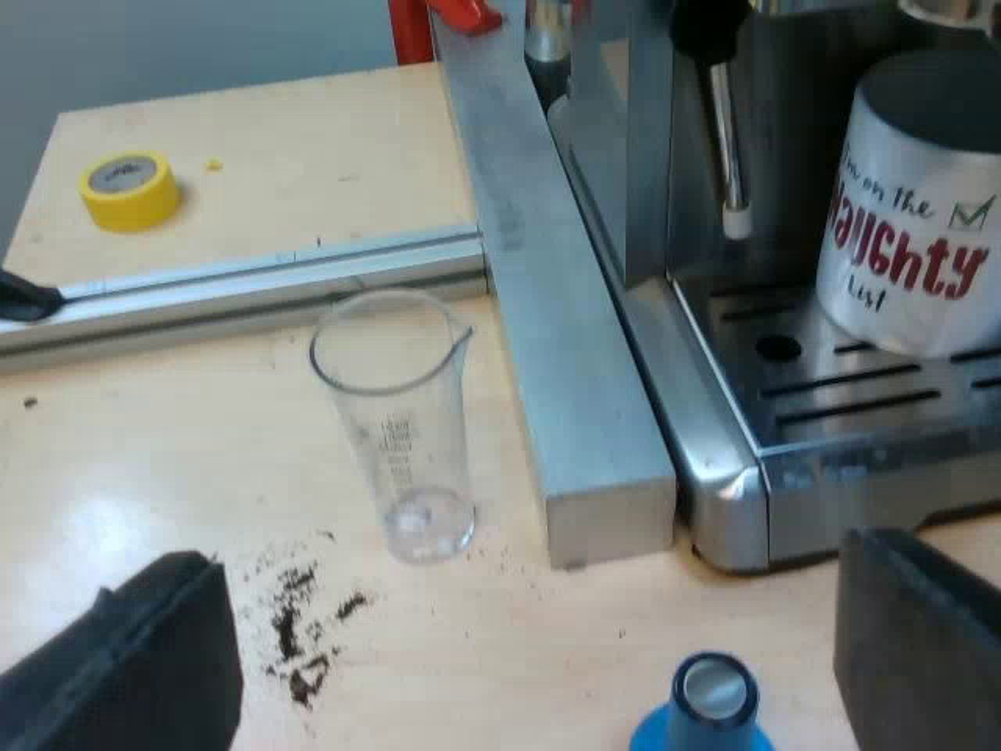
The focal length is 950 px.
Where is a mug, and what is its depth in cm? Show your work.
Pixel: (915, 219)
Edge pixels: (908, 52), (908, 354)
Size in the image = 354 - 52 = 302 px
Physical size ≈ 11.5 cm
Depth = focal length · physical size / size in the image = 950 · 11.5 / 302 = 36.2 cm
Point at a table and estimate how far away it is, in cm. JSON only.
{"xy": [141, 470], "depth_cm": 46.0}
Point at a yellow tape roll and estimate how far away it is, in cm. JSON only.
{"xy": [129, 188], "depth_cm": 58.9}
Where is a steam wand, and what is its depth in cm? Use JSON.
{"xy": [728, 141], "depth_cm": 38.3}
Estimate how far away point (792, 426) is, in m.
0.365
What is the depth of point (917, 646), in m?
0.098
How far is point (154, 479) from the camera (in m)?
0.455
